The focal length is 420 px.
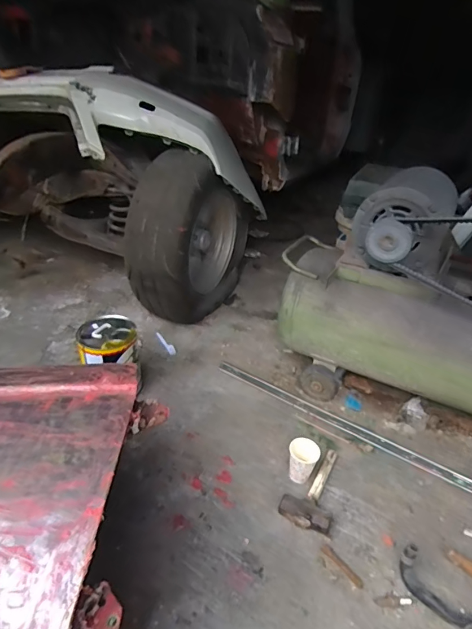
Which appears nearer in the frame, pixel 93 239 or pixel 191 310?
pixel 191 310

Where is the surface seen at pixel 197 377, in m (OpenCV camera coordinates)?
(-0.121, 0.197, 1.330)

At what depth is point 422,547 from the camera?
2.879ft

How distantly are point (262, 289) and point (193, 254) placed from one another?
0.380m

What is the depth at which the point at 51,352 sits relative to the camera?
4.553 ft

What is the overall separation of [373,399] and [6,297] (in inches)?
54.25

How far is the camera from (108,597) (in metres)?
0.571

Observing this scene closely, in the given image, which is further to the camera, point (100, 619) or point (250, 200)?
point (250, 200)

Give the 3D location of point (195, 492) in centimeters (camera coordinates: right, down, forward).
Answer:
(-9.5, 41.6, 98.9)

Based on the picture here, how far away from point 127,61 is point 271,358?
1367mm

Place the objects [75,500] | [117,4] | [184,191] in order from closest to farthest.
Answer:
[75,500] < [184,191] < [117,4]

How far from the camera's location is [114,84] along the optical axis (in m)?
1.365

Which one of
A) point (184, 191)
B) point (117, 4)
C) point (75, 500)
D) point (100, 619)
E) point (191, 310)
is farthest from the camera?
point (117, 4)

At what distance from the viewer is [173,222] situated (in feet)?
4.374

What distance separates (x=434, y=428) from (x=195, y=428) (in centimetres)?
65.9

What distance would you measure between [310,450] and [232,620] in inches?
14.64

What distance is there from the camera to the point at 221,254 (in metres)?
1.770

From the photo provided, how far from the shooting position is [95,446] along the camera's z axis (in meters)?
0.686

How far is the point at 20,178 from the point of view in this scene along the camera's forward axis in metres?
1.417

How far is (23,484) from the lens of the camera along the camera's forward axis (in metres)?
0.630

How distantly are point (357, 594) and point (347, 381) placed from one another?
1.969 ft

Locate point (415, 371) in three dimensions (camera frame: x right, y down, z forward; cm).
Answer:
(45.1, 14.2, 106.3)
